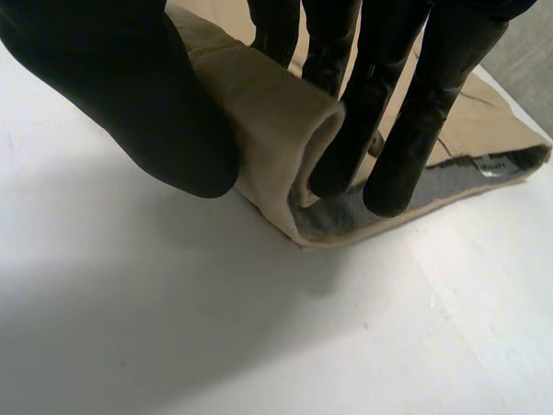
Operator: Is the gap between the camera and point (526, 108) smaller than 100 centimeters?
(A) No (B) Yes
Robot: B
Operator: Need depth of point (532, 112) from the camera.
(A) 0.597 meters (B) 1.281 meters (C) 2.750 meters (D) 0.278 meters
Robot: A
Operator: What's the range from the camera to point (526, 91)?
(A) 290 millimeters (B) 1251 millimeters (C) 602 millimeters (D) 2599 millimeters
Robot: C
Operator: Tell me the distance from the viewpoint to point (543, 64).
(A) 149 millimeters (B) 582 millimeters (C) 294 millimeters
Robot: B
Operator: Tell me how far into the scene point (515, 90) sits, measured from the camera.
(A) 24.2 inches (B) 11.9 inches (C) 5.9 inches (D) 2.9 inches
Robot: A
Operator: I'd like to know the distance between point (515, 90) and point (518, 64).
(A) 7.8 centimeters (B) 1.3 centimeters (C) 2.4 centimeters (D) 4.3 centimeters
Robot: D
